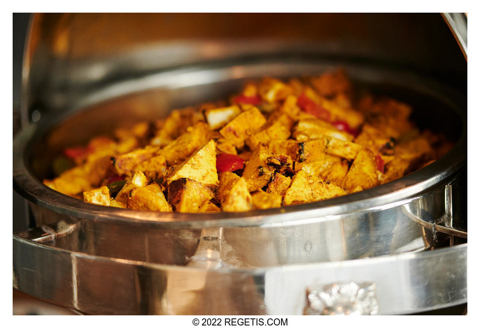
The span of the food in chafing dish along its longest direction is 33.0 centimetres.
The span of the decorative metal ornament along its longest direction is 4.7 centimetres.
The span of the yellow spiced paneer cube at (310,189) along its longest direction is 4.3 centimetres.
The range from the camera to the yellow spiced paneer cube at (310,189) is 50.0 centimetres.
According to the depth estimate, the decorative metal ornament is 46.4 centimetres from the camera.
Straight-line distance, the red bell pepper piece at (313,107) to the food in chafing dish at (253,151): 10.5 centimetres.
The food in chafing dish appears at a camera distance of 56.3 centimetres.
